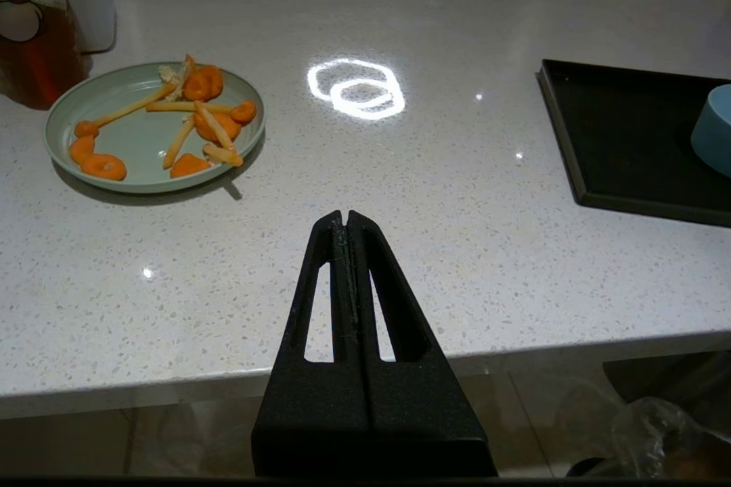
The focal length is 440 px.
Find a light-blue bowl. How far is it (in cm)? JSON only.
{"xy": [717, 129], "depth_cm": 40.4}
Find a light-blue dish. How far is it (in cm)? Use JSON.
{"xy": [136, 136], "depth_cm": 42.2}
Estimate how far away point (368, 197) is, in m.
0.39
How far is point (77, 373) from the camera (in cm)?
27.5
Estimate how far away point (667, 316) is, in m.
0.32
